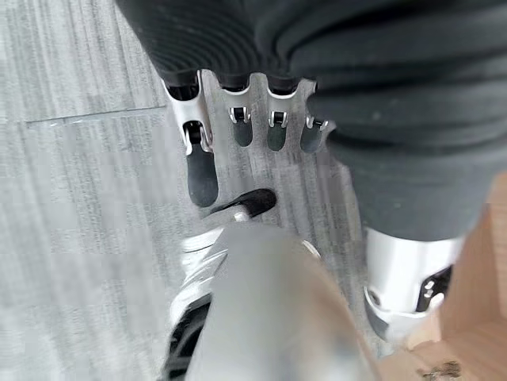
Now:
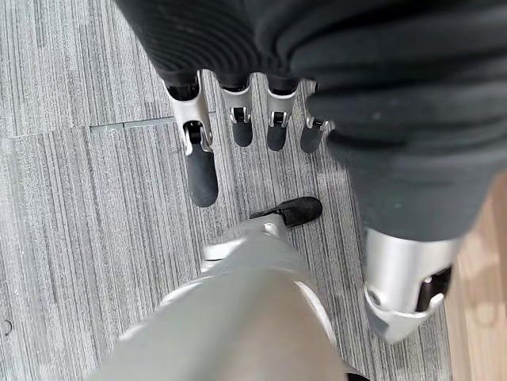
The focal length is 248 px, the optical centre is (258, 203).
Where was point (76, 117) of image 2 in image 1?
[9, 112]
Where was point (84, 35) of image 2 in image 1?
[12, 20]
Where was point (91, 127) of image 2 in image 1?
[28, 123]
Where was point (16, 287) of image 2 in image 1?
out of view
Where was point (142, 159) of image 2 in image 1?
[89, 156]
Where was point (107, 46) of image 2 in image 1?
[40, 33]
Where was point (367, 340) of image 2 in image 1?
hidden
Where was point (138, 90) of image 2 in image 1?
[79, 83]
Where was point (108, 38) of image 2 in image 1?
[41, 25]
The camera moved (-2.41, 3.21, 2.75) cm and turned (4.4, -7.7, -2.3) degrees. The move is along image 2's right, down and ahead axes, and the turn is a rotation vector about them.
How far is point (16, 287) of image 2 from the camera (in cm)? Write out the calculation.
Match in image 1: out of view, so can't triangulate
Depth by eye ≈ 61.0 cm
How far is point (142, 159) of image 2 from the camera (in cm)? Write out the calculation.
Match in image 1: (89, 156)
Lens distortion: small
Corrected for the turn = (89, 156) rotated by (-4.4, 7.7, 2.3) degrees = (137, 173)
Disparity in y = 173 − 159 = 14 px
Pixels from centre = 173 − 203 = -30 px
Depth = (focal length × move down − pixels from centre × move ahead) ÷ disparity = (248 × 3.21 − (-30) × 2.75) ÷ 14 = (796.08 − (-82.5)) ÷ 14 = 878.58 ÷ 14 = 62.8 cm
